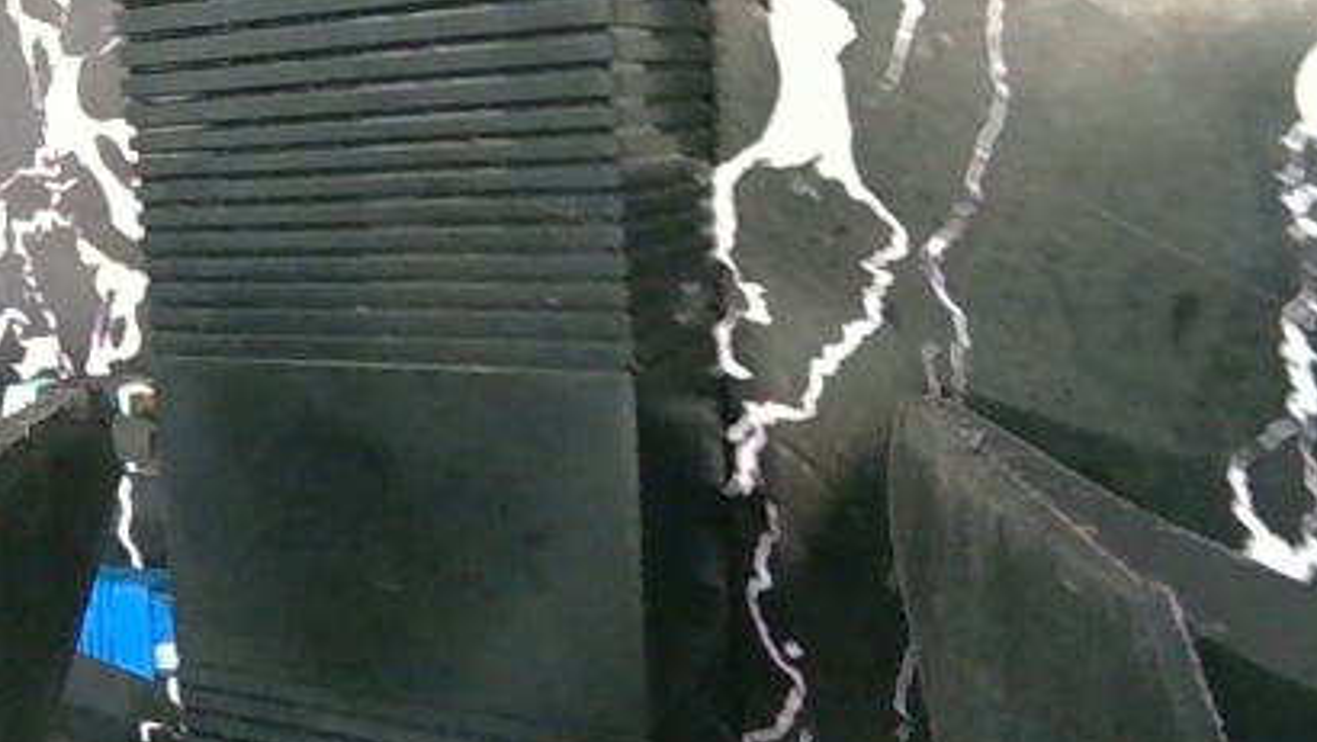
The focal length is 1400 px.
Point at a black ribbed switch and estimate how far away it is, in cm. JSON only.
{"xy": [415, 62], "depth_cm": 14.7}
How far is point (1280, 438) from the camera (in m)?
0.139
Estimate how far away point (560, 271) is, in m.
0.142
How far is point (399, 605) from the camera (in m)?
0.156
